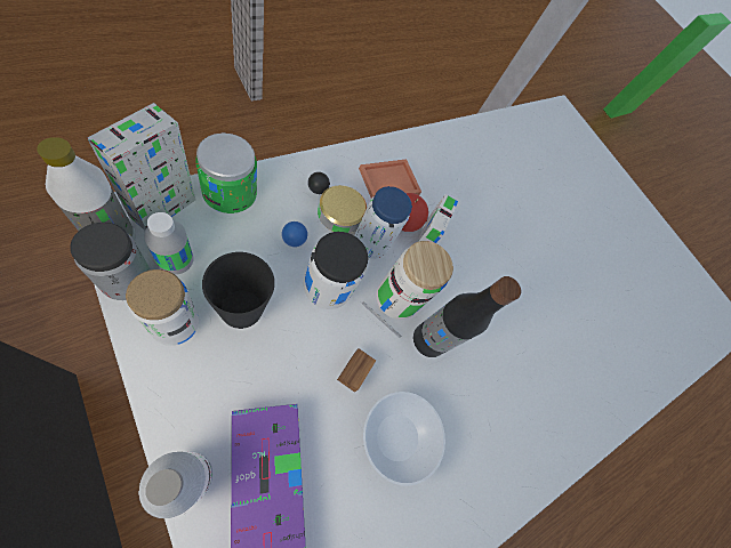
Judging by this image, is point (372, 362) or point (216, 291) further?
point (372, 362)

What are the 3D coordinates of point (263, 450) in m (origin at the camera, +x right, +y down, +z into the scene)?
(-0.129, 0.222, 0.485)

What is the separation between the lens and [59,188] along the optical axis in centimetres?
43.9

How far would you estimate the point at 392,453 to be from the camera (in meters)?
0.554

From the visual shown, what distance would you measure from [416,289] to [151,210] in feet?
1.324

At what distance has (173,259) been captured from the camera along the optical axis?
54.2 centimetres

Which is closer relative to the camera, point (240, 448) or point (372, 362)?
point (240, 448)

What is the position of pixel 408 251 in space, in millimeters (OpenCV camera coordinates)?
(59, -31, 535)

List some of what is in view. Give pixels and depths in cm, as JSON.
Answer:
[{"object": "block", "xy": [356, 370], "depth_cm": 56.8}, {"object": "ball", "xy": [319, 183], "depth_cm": 67.8}, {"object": "jar", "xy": [335, 270], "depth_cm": 52.2}, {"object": "bottle", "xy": [464, 317], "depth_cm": 50.1}]

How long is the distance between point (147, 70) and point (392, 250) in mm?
1765

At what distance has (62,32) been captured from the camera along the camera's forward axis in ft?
5.749

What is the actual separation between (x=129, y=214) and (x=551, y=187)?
0.843 m

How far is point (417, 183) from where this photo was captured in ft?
2.520

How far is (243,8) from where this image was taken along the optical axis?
153.7 centimetres

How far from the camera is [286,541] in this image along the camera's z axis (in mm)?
452

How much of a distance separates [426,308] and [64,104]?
1.821 metres

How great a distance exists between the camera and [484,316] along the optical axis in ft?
1.595

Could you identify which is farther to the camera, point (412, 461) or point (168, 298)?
point (412, 461)
